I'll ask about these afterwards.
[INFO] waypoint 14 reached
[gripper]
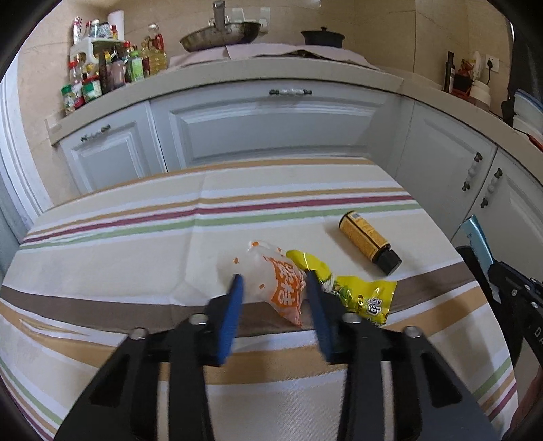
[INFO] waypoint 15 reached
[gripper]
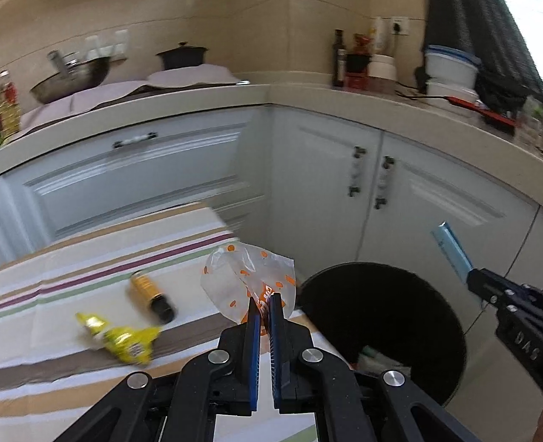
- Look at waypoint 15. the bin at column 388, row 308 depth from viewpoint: 0.41 m
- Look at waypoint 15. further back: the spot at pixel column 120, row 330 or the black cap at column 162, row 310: the black cap at column 162, row 310
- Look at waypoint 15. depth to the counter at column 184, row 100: 0.60 m
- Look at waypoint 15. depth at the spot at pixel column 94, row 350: 0.19 m
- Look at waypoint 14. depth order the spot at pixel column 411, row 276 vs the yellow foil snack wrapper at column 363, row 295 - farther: the spot at pixel column 411, row 276
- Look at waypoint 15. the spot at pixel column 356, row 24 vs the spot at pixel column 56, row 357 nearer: the spot at pixel column 56, row 357
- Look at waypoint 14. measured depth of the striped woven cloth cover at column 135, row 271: 0.17 m
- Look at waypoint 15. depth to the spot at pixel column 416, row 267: 0.49 m
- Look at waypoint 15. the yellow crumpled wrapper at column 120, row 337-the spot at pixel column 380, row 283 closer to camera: the yellow crumpled wrapper at column 120, row 337
